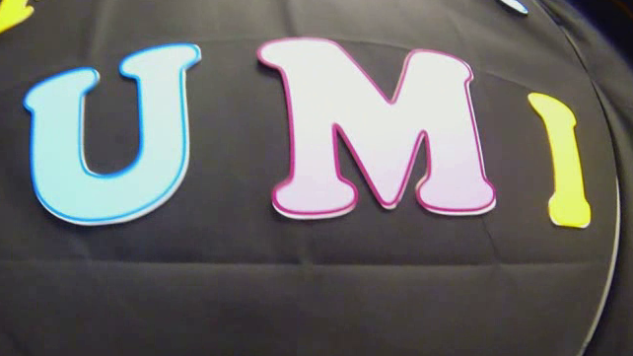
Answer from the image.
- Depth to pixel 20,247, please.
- Roughly 36.0 cm from the viewpoint.
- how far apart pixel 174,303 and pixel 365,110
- roughly 41.4 cm
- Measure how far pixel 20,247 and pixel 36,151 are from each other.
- Around 19.4 cm, point to point.
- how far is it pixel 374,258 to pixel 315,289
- 9.4 cm or so.
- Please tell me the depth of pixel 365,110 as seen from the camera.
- Somewhere near 45.2 cm.
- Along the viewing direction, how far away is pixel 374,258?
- 42.6 cm.
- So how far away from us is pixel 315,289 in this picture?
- Depth: 41.0 cm.
